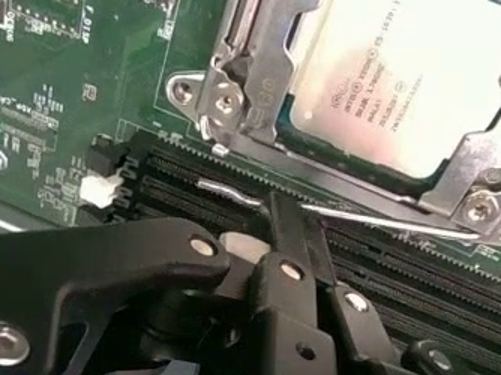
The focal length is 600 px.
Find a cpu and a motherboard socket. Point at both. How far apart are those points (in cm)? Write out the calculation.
Cpu: at (416, 54), depth ≈ 13.1 cm
Motherboard socket: at (218, 99), depth ≈ 15.2 cm
Gap in the image plane ≈ 4.5 cm
Depth gap = 15.2 - 13.1 = 2.1 cm
Straight-line distance = √(gap in the image plane² + depth gap²) = √(4.5² + 2.1²) = 5.0 cm
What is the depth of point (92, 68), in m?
0.161
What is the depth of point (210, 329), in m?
0.114
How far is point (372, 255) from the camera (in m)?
0.173
